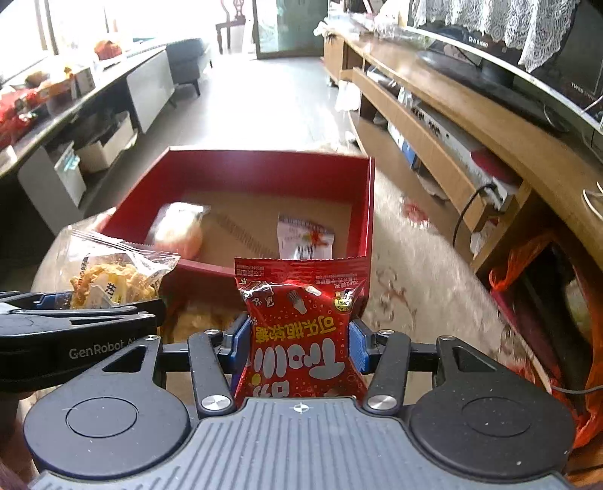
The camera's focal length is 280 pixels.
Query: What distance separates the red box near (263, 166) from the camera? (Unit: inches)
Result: Close to 13.3 in.
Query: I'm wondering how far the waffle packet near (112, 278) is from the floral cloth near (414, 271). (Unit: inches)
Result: About 11.0 in apart.
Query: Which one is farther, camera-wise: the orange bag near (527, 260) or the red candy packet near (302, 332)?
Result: The farther one is the orange bag.
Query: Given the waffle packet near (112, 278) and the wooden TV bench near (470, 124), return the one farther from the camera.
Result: The wooden TV bench, I'd say.
